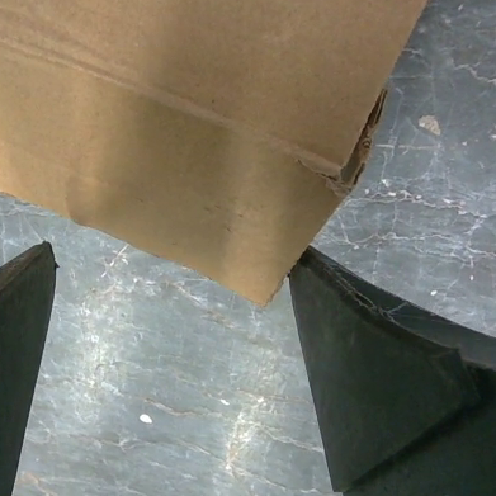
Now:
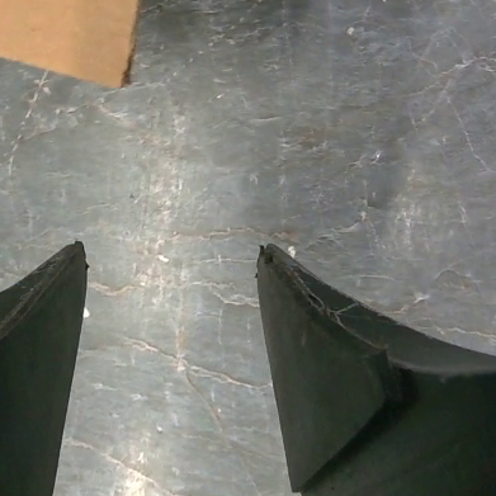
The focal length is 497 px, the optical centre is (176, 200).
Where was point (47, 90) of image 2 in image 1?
[125, 261]
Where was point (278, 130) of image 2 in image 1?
hidden
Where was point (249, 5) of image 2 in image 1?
[343, 249]
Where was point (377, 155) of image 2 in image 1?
hidden
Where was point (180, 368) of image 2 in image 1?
[228, 467]
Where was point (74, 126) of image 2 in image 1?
[151, 295]
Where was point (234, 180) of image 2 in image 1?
[298, 367]
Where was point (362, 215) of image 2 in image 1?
hidden
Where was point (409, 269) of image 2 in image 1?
hidden
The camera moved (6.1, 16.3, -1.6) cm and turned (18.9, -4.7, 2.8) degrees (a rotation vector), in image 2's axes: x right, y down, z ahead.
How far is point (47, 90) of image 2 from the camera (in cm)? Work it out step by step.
Same point in image 1: (125, 261)
Lens distortion: small
Without the rotation = (125, 261) rotated by (-18.9, 4.7, -2.8) degrees = (171, 442)
Shift in y = 442 − 90 = 352 px
Pixels from centre = 442 − 200 = 242 px
Depth = (focal length × move down − pixels from centre × move ahead) / shift = (497 × 16.3 − 242 × (-1.6)) / 352 = (8101.1 − (-387.2)) / 352 = 8488.3 / 352 = 24.1 cm
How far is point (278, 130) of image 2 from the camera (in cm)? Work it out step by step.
Same point in image 1: hidden, so can't triangulate
Estimated depth ≈ 20.7 cm
